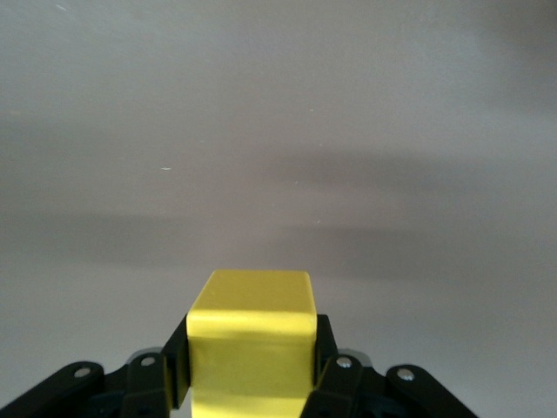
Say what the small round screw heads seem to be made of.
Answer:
They seem to be made of silvery metal.
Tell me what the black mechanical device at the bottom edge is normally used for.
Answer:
It is normally used for gripping and holding objects.
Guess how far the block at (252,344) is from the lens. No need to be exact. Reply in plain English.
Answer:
The camera's distance to the block at (252,344) comes out to 13 centimeters.
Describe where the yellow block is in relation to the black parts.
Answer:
Between the black parts
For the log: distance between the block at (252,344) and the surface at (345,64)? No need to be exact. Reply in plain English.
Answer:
The 3D distance between the block at (252,344) and the surface at (345,64) comes to 25 centimeters.
